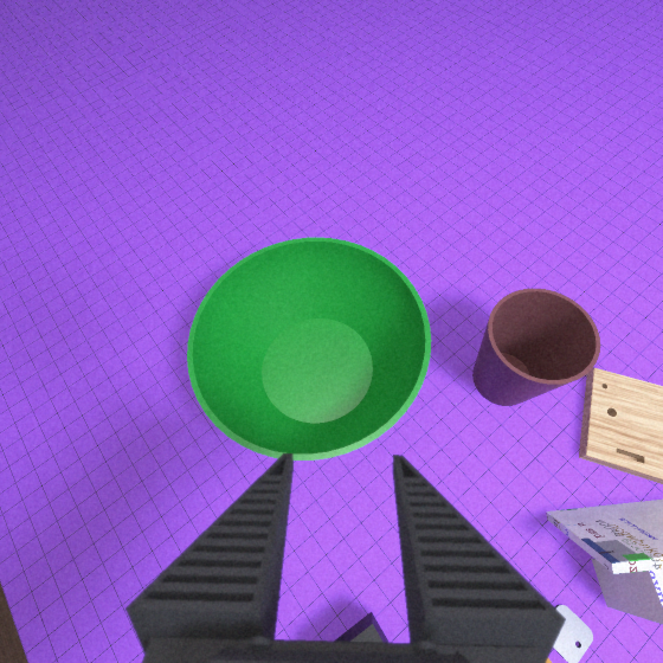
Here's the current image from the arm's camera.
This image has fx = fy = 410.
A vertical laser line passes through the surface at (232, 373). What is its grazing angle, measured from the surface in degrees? around 32°
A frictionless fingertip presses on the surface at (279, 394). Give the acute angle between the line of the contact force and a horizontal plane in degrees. around 90°
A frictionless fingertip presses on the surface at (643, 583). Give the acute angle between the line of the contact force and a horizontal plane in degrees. around 0°
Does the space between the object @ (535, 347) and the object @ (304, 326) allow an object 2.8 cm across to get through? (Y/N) Y
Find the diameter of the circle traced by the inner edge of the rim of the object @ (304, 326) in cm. around 18.7 cm
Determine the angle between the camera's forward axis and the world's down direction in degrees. around 26°
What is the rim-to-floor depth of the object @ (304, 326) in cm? around 7.5 cm
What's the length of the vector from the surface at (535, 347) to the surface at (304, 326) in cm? around 21.5 cm
